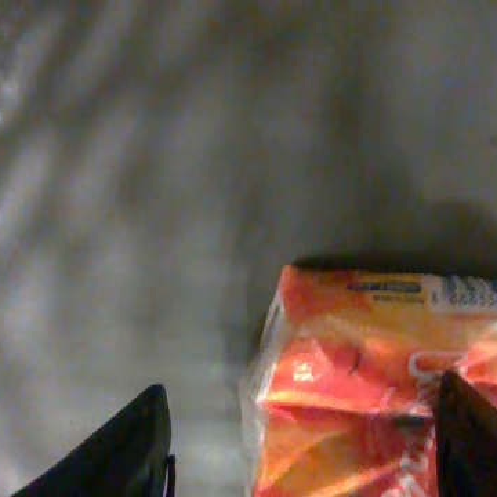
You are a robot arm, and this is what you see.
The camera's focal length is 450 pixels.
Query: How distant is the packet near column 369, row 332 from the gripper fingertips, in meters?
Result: 0.027 m.
